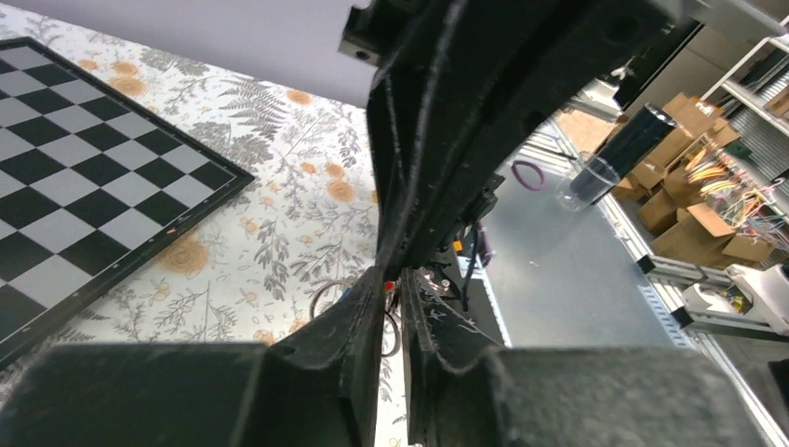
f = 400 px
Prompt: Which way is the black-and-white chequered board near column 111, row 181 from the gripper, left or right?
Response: Left

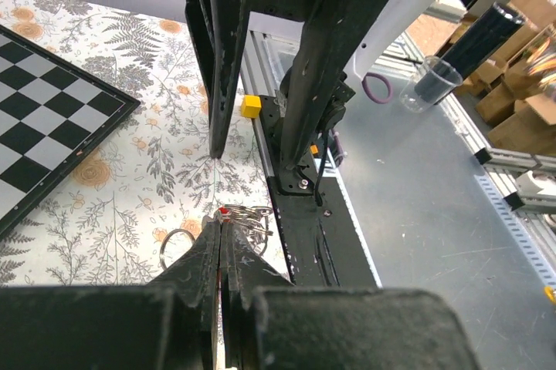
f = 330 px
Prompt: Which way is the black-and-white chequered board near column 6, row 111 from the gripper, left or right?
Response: Left

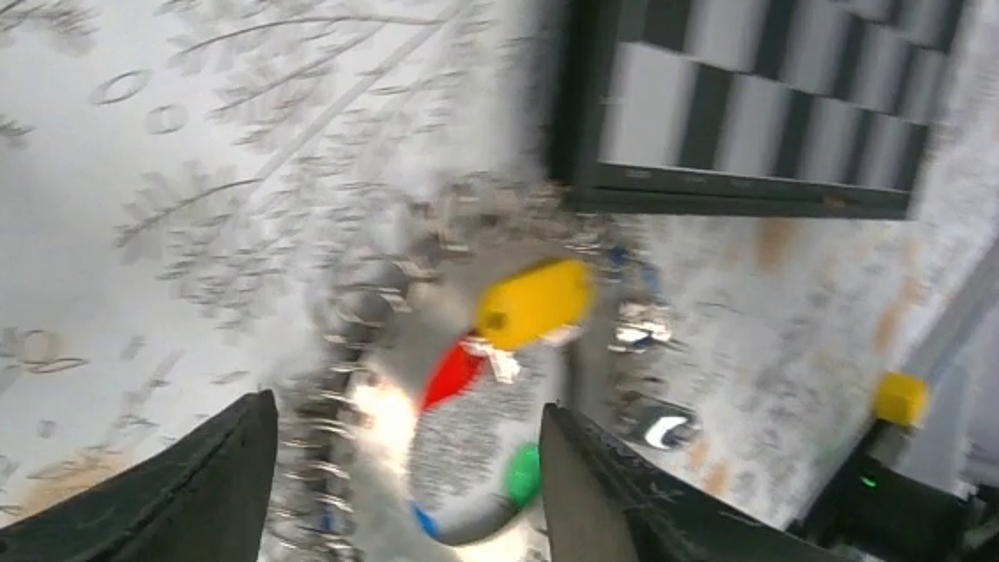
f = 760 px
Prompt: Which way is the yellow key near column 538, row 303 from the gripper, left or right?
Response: Right

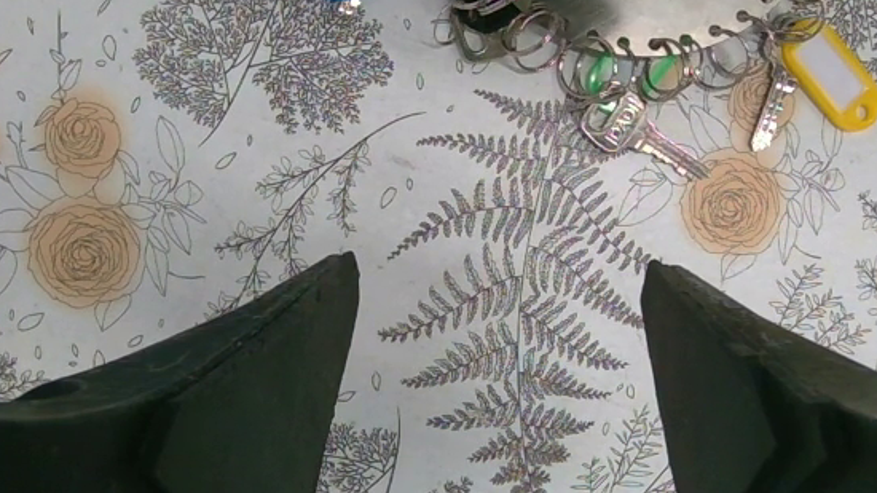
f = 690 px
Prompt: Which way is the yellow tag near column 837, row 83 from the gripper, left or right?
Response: Right

